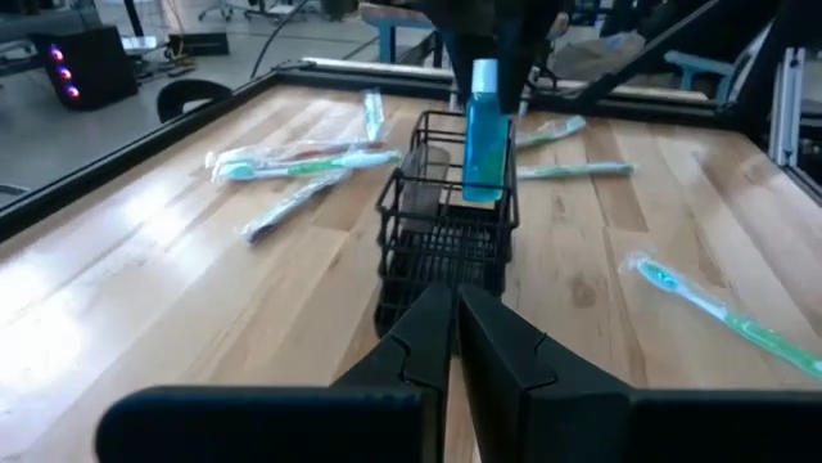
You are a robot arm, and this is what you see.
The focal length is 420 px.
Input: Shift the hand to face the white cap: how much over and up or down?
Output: Roughly 3.2 centimeters right and 5.7 centimeters up.
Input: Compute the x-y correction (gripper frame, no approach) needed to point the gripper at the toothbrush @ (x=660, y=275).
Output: It's 17.6 centimeters right and 8.0 centimeters down in the gripper's frame.
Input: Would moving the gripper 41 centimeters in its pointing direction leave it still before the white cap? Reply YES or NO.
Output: NO
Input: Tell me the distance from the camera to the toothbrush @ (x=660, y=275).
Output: Looks like 31.3 centimeters.
